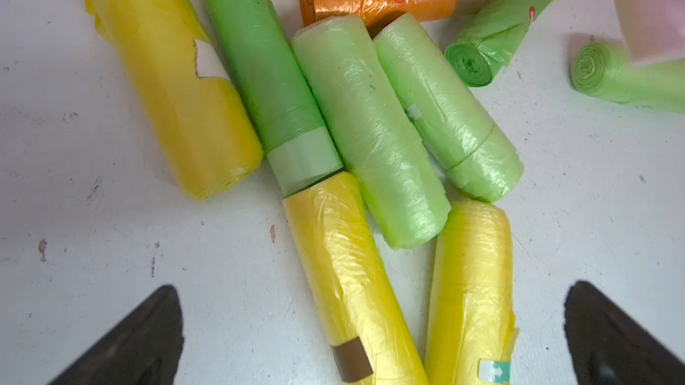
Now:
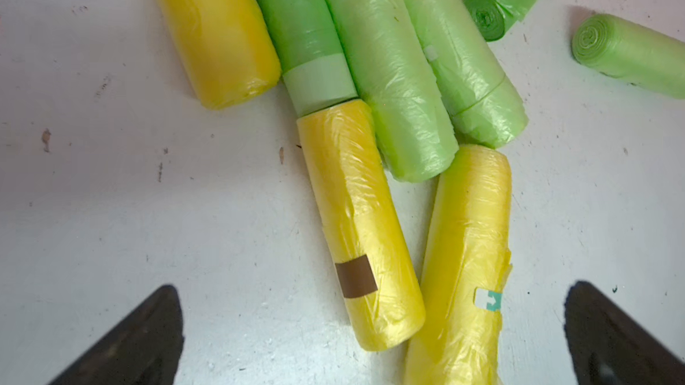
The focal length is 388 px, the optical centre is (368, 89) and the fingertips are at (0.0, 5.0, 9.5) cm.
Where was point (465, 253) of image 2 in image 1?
[465, 323]
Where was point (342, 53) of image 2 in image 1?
[323, 126]
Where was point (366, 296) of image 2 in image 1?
[363, 380]
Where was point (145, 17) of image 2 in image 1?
[131, 114]
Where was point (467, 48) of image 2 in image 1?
[452, 104]
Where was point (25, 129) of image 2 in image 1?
[23, 241]
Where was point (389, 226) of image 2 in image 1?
[382, 302]
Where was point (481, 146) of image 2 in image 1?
[475, 202]
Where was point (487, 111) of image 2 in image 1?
[477, 165]
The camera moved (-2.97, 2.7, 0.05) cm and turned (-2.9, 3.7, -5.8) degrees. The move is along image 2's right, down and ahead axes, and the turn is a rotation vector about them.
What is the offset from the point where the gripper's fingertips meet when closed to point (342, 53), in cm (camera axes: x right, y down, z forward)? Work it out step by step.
Match in image 1: (323, 126)
Lens distortion: small, but non-square pixels can throw off triangulation
Depth by eye ≈ 24.7 cm
Right of the camera ≈ -1.7 cm
Down from the camera ≈ -2.1 cm
Offset = (right, down, depth) − fingertips = (-1.7, -2.1, 24.7) − (0.0, 5.0, 9.5) = (-1.7, -7.1, 15.2) cm
Between the fingers? no
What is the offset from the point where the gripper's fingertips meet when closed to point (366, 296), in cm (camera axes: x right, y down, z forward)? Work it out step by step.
Match in image 1: (363, 380)
Lens distortion: small
Without the rotation = (363, 380) rotated by (2.9, -3.7, 5.8) degrees = (311, 349)
Parallax in x = 311 − 366 = -55 px
Pixels from centre = 311 − 368 = -57 px
Depth = (focal length × move right − pixels from centre × move ahead) / parallax = (388 × (-2.97) − (-57) × 0.05) / (-55) = (-1152.36 − (-2.85)) / (-55) = -1149.51 / (-55) = 20.9 cm
Right of the camera ≈ -0.1 cm
Down from the camera ≈ 10.5 cm
Offset = (right, down, depth) − fingertips = (-0.1, 10.5, 20.9) − (0.0, 5.0, 9.5) = (-0.1, 5.5, 11.4) cm
Between the fingers? no
